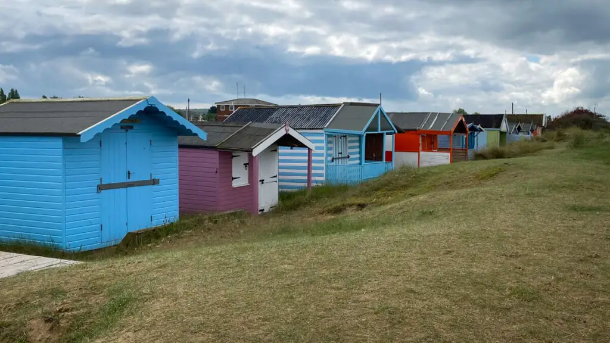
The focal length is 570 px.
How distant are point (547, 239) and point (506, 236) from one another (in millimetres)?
582

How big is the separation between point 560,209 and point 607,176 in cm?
597

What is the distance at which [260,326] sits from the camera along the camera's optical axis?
5.68m

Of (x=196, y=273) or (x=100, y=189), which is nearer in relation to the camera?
(x=196, y=273)

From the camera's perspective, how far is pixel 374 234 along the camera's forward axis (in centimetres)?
995

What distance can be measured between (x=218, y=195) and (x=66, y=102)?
502cm

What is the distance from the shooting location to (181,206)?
17203 mm

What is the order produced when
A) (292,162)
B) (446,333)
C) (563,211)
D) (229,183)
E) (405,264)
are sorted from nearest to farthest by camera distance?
(446,333) < (405,264) < (563,211) < (229,183) < (292,162)

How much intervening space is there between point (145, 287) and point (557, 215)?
7548 mm

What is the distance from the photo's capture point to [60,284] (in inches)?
291

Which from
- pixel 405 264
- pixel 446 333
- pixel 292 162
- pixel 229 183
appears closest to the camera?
pixel 446 333

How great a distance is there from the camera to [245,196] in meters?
17.8

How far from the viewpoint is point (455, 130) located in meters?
36.8

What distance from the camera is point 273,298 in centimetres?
634

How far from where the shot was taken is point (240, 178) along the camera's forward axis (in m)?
17.6

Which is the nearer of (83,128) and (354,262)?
(354,262)

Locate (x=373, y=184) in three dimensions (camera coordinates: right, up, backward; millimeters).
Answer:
(2442, -455, -20391)

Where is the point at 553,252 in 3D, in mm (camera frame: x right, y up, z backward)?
(3424, -1114, -7930)

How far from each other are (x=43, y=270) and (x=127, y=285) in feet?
7.19

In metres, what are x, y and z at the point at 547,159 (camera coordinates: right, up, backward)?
(9.78, 0.49, -23.16)

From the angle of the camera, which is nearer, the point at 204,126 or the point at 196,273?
the point at 196,273

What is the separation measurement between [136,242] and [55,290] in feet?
15.5

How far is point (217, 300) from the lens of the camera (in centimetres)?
639
